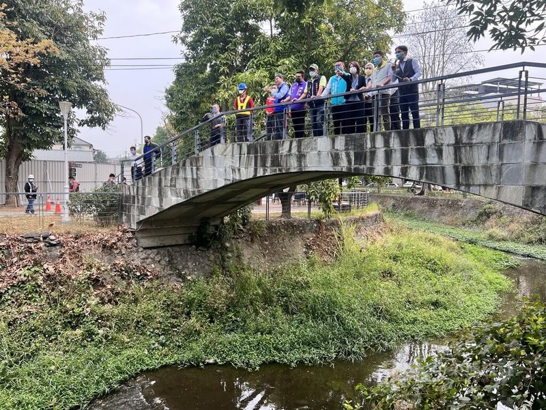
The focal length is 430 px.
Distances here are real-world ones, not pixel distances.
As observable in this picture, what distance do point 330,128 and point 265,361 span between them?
5137 millimetres

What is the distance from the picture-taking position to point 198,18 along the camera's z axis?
15.9 meters

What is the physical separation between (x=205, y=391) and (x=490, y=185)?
6.22m

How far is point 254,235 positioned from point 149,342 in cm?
604

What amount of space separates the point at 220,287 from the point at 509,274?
13.1 metres

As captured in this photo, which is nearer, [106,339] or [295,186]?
[106,339]

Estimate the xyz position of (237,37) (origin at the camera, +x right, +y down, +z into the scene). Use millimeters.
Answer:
(-1348, -6276, 16047)

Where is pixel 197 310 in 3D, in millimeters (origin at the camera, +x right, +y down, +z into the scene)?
(-1917, 2680, 10844)

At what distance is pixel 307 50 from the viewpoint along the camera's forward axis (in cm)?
1431

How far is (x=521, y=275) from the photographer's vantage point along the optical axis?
1788 cm

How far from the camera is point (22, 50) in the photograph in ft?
45.0

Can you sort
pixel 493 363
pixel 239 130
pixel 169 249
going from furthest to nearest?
pixel 169 249
pixel 239 130
pixel 493 363

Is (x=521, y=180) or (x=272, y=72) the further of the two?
(x=272, y=72)

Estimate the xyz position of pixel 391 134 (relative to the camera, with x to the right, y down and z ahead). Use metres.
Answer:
(1.94, -1.15, 7.00)

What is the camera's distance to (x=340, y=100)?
823cm

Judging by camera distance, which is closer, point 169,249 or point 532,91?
point 532,91

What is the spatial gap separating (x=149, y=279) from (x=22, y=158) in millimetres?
10239

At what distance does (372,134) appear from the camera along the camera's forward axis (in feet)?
23.7

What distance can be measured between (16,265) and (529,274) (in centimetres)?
1870

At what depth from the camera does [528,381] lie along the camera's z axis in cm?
375

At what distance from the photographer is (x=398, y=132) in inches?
273

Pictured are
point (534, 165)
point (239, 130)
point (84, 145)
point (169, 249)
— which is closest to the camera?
point (534, 165)

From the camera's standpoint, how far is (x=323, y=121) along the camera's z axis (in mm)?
8523
